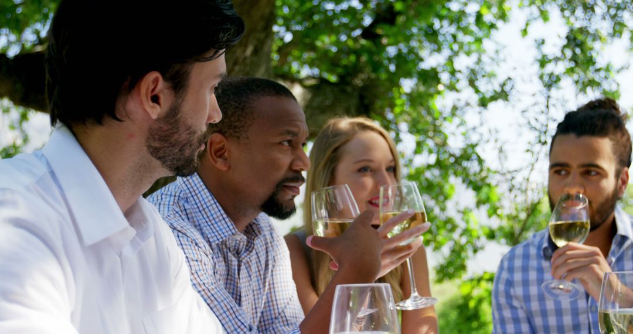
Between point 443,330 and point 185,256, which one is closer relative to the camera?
point 185,256

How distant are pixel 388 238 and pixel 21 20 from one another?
4.82 meters

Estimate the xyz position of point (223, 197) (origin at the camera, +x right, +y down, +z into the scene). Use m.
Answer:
(-0.41, 0.13, 2.98)

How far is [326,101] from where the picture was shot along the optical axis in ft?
22.6

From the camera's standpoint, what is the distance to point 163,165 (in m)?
1.95

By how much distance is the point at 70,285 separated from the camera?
1.47 m

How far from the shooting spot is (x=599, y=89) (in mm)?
6570

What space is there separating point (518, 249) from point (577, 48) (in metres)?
3.62

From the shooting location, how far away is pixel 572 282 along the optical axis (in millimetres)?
3076

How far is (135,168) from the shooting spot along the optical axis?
1840 millimetres

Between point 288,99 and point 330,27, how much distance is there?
163 inches

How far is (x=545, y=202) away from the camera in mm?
6852

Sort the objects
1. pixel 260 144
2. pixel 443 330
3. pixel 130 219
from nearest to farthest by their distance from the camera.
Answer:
pixel 130 219 < pixel 260 144 < pixel 443 330

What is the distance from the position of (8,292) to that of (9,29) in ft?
18.0

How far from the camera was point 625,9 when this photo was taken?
6559 mm

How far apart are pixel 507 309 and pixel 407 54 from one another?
3904 mm

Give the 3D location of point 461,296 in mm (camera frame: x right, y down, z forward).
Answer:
(1593, 1419, 7488)

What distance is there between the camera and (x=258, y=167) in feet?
9.87

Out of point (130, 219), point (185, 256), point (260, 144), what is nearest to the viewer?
point (130, 219)

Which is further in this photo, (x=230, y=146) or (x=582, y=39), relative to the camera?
(x=582, y=39)

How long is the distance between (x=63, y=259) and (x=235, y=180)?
155 cm

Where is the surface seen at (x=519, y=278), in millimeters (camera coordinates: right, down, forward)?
(1074, 588, 3607)

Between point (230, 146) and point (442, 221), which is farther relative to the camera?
point (442, 221)
